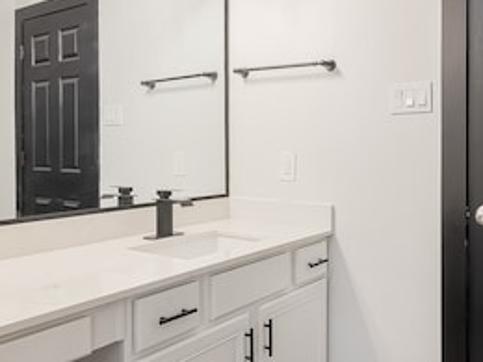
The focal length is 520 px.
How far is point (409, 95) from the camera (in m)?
1.902
